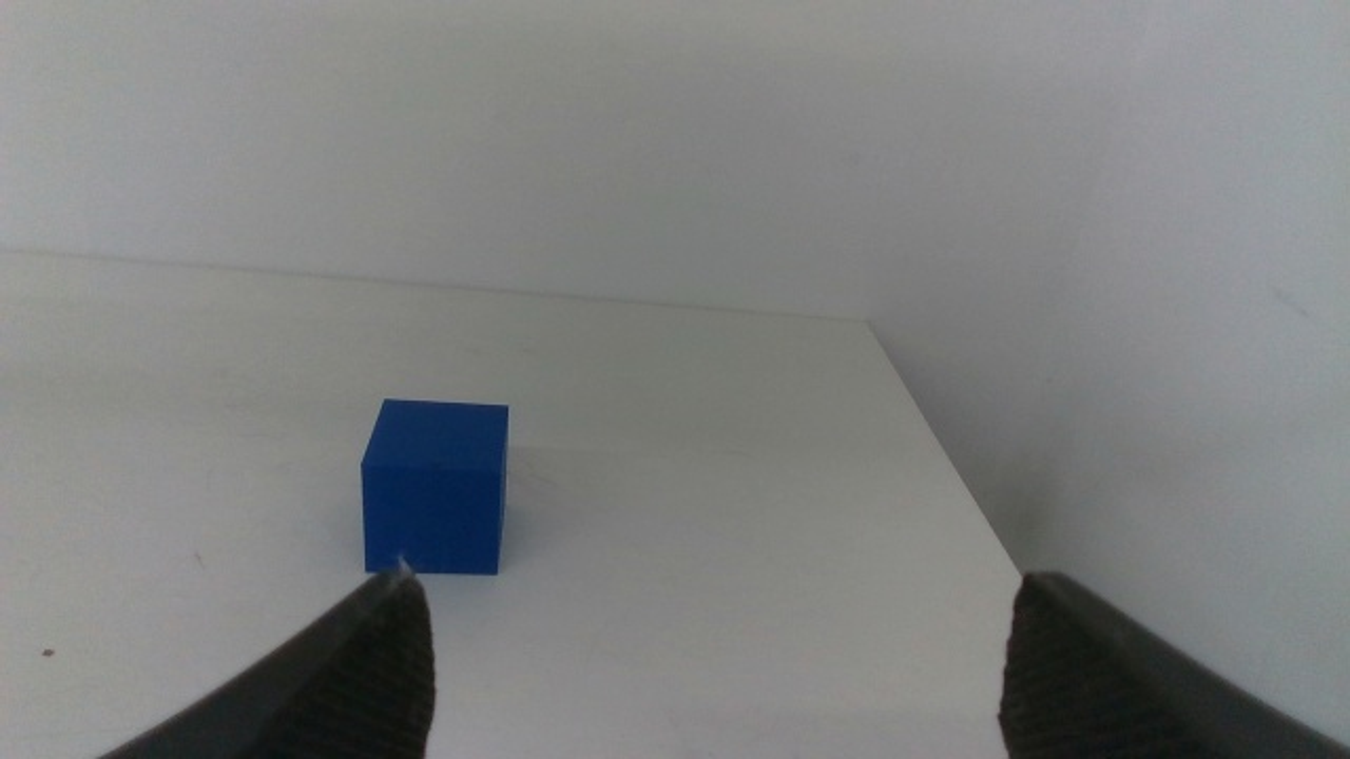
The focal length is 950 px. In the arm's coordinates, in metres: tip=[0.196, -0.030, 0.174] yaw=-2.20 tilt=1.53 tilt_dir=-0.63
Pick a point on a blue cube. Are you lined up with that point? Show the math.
Blue cube: pixel (433, 464)
Going straight down, the gripper lands: below the image
Error right in the image: about -0.089 m
Error up in the image: about 0.224 m
Image right, in the arm's axes = (cos(yaw), sin(yaw)) = (cos(-2.20), sin(-2.20)) = (-0.589, -0.808)
Image up, in the arm's axes = (-sin(yaw), cos(yaw)) = (0.808, -0.589)
Move = error right * image right + error up * image up = -0.089 * (-0.589, -0.808) + 0.224 * (0.808, -0.589) = (0.233, -0.060) m
Goal = tip + move = (0.196, -0.030) + (0.233, -0.060) = (0.429, -0.090) m
Length of the move = sqrt(0.233^2 + (-0.060)^2) = 0.241 m
Lined up (within 0.02 m)? 0.241 >= 0.02, so no
